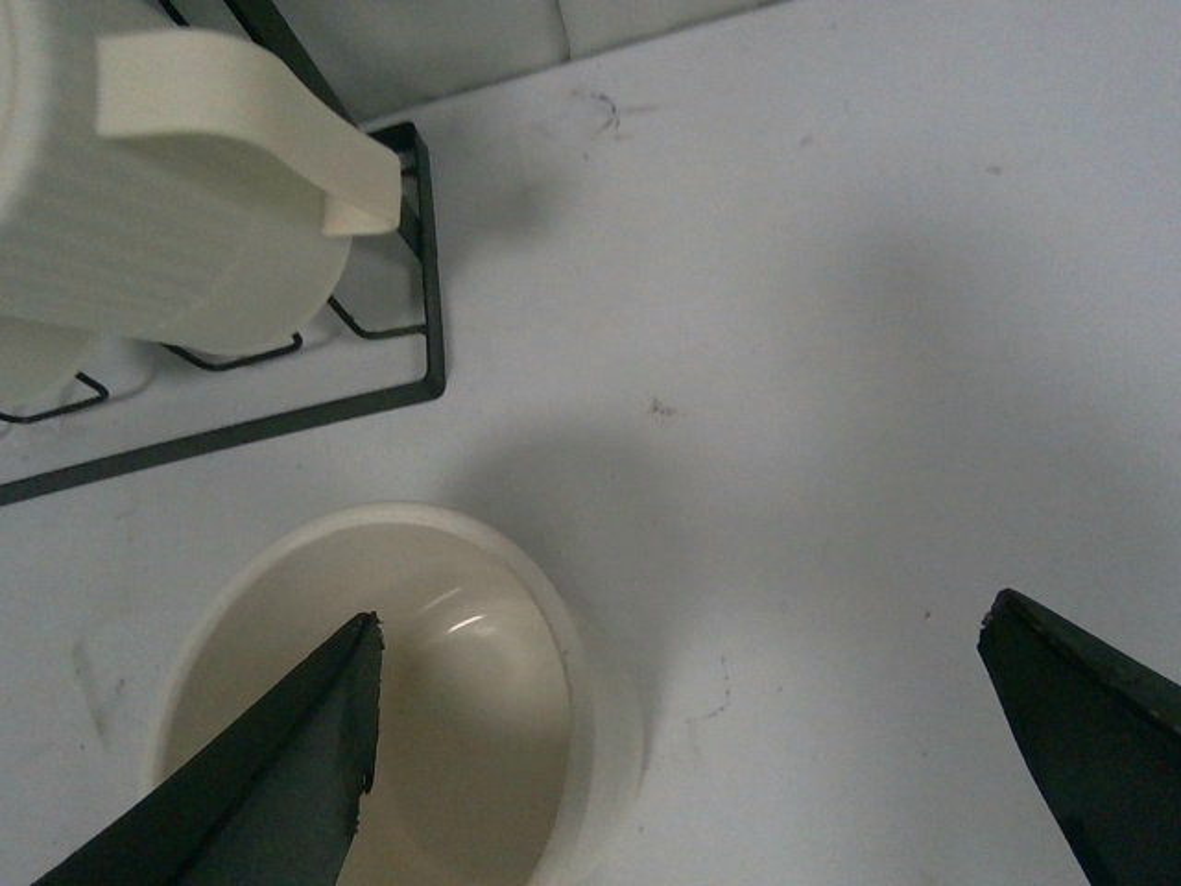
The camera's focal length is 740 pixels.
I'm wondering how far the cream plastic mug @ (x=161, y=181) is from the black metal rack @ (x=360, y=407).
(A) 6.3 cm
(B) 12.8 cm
B
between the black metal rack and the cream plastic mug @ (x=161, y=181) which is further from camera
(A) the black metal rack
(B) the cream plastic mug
A
